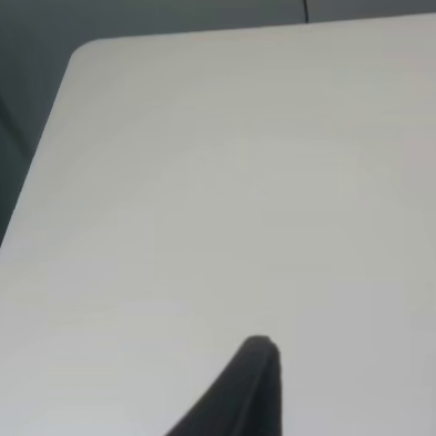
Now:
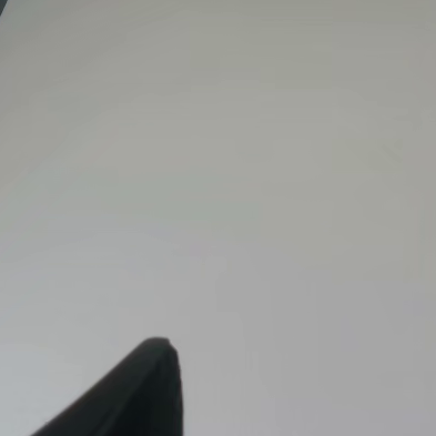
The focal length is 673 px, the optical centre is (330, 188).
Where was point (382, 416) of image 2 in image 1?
[419, 421]
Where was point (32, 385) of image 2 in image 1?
[112, 402]
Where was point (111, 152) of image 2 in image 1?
[168, 196]
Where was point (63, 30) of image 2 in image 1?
[119, 90]
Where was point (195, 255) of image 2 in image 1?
[247, 285]
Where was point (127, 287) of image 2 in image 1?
[188, 315]
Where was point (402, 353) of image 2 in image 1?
[434, 365]
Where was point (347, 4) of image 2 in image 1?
[371, 56]
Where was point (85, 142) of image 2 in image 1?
[145, 188]
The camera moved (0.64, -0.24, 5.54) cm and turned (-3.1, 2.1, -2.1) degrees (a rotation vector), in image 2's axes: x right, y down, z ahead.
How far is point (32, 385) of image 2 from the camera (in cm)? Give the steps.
Same point in image 1: (112, 402)
Lens distortion: small
Corrected for the turn = (112, 402) rotated by (3.1, -2.1, 2.1) degrees = (81, 356)
Disparity in x = 81 - 32 = 49 px
Pixels from centre = 81 - 330 = -249 px
Depth = (focal length · move right - pixels from centre · move ahead) / disparity = (673 · 0.64 - (-249) · 5.54) / 49 = (430.72 - (-1379.46)) / 49 = 1810.18 / 49 = 36.9 cm
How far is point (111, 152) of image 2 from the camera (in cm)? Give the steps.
Same point in image 1: (168, 196)
Lens distortion: small
Corrected for the turn = (168, 196) rotated by (3.1, -2.1, 2.1) degrees = (142, 153)
Disparity in x = 142 - 111 = 31 px
Pixels from centre = 142 - 330 = -188 px
Depth = (focal length · move right - pixels from centre · move ahead) / disparity = (673 · 0.64 - (-188) · 5.54) / 31 = (430.72 - (-1041.52)) / 31 = 1472.24 / 31 = 47.5 cm
